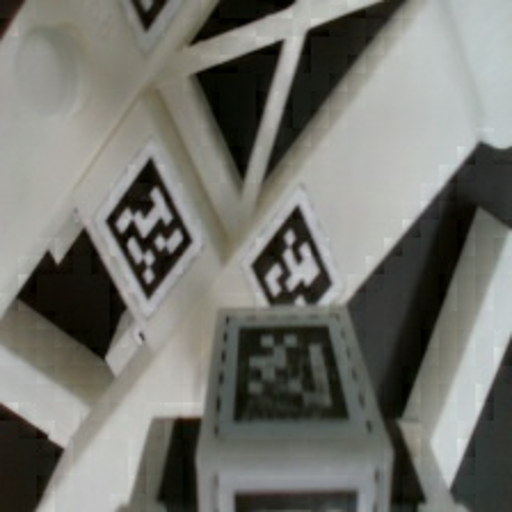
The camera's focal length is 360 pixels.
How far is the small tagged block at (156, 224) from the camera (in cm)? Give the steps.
Physical size: about 2.6 cm
Edges: (109, 248), (186, 210)
Apparent size = sqrt((186 - 109)^2 + (248 - 210)^2) = 86 px
Distance from the camera = focal length * physical size / apparent size = 360 * 2.6 / 86 = 10.9 cm
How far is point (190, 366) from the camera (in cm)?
12.3
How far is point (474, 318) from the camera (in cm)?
20.0
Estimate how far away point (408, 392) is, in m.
0.237
